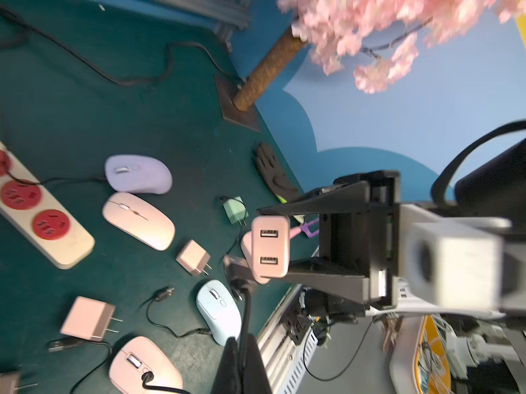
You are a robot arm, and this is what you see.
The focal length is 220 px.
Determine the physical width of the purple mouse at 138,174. 5.9 centimetres
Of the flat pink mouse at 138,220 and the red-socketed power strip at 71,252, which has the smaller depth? The red-socketed power strip
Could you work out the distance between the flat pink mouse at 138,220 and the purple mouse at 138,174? 7.1 centimetres
